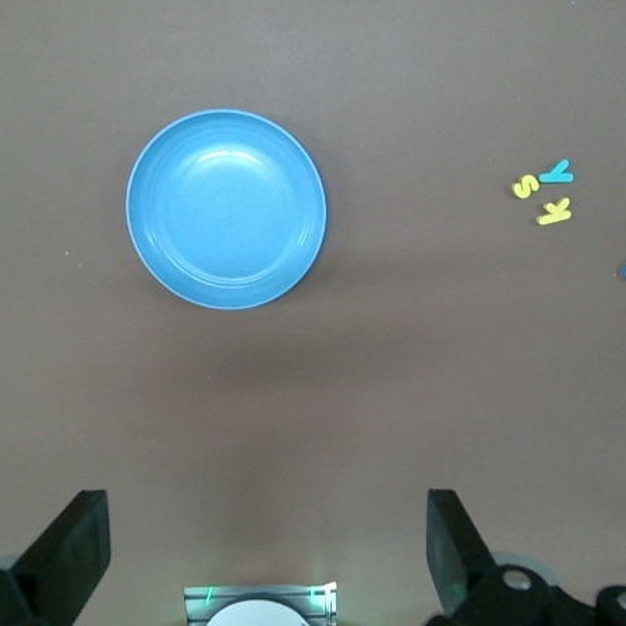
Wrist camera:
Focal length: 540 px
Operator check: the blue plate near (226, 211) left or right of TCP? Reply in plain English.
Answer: Aligning the TCP with the blue plate near (226, 211) requires a shift to the left.
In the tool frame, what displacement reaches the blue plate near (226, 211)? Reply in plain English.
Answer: In the end effector's own frame, reaching the blue plate near (226, 211) takes a move of 2.7 inches to the left, 4.6 inches up and 15.7 inches forward.
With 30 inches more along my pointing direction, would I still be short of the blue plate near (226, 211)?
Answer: no
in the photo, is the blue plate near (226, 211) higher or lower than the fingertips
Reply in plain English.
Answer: The blue plate near (226, 211) is higher in the photo.
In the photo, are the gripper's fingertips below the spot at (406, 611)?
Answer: No.
